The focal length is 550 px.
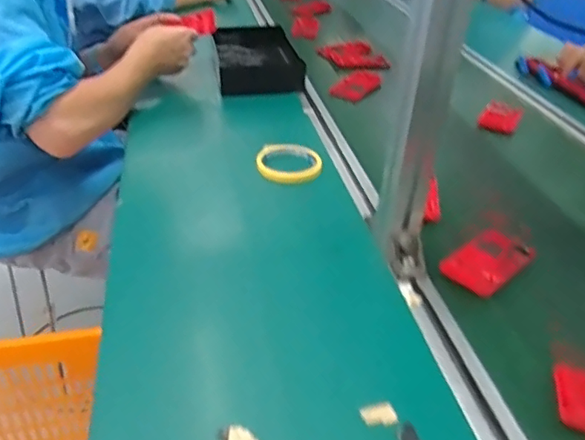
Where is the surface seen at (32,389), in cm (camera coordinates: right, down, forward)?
(-46.3, 30.0, 97.0)

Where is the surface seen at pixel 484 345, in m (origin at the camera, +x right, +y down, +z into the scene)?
(0.185, 0.121, 0.525)

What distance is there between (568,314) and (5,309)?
156.2 centimetres

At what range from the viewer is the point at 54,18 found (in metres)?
0.871

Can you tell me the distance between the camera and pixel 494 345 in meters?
0.524

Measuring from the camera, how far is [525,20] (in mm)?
1825

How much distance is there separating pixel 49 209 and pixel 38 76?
0.290 meters

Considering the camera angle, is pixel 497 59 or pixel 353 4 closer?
pixel 353 4

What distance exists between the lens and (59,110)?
75.4 cm

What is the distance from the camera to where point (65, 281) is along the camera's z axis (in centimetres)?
136.0

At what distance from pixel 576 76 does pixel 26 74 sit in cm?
98.6

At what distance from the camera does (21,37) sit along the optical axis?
75.0 centimetres

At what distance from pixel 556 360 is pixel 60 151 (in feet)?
2.318

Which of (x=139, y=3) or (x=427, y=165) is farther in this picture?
(x=139, y=3)

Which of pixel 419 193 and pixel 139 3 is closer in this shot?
pixel 419 193

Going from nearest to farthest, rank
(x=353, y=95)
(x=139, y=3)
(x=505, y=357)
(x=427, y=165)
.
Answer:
(x=505, y=357)
(x=427, y=165)
(x=353, y=95)
(x=139, y=3)

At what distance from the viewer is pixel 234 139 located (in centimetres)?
86.1

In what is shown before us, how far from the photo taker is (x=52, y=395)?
996 mm

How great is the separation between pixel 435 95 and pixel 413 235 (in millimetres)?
157

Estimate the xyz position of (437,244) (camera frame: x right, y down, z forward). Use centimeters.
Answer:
(16.8, 2.8, 63.2)

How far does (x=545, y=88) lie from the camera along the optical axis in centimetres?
111.7

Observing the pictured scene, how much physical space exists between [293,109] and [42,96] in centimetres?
39.0

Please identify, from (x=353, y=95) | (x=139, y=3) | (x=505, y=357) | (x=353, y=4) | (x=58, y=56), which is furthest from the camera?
(x=353, y=4)
